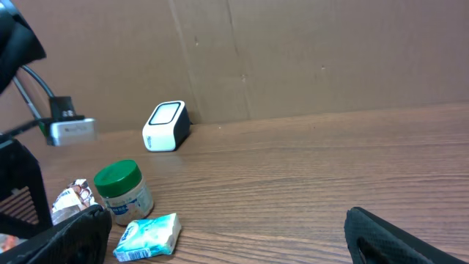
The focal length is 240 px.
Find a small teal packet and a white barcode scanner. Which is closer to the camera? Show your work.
Small teal packet: pixel (149, 238), depth ≈ 30.1 cm
White barcode scanner: pixel (166, 127), depth ≈ 56.4 cm
Compare the depths: 30.1 < 56.4
Answer: small teal packet
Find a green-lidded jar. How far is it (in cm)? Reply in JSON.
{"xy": [124, 191], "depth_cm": 34.9}
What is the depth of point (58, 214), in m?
0.36
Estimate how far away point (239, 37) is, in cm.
56.7
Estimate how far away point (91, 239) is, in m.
0.08
